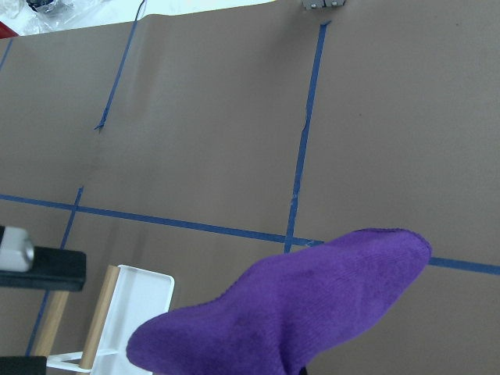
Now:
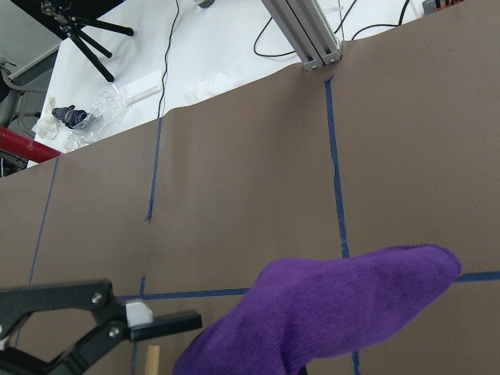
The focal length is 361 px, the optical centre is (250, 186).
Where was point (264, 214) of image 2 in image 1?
[222, 151]
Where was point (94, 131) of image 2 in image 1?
[60, 21]
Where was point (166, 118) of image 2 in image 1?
[141, 23]
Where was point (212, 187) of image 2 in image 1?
[175, 110]
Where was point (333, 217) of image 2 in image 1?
[292, 170]
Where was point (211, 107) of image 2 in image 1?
[193, 23]
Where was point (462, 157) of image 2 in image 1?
[434, 139]
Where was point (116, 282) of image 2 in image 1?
[51, 188]
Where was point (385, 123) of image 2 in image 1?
[370, 85]
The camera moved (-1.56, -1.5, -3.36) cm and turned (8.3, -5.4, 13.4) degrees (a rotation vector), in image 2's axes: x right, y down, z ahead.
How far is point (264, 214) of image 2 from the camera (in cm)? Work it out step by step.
Match in image 1: (222, 151)
Lens distortion: small
With the camera's turn undone = (222, 151) rotated by (-8.3, 5.4, -13.4) degrees = (255, 206)
Shift in x = 255 − 264 = -9 px, too small to triangulate
Estimated depth ≈ 60.6 cm
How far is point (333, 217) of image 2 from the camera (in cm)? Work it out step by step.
Match in image 1: (292, 170)
Lens distortion: small
With the camera's turn undone = (292, 170) rotated by (-8.3, 5.4, -13.4) degrees = (328, 209)
Shift in y = 209 − 217 = -8 px, too small to triangulate
Estimated depth ≈ 53.9 cm
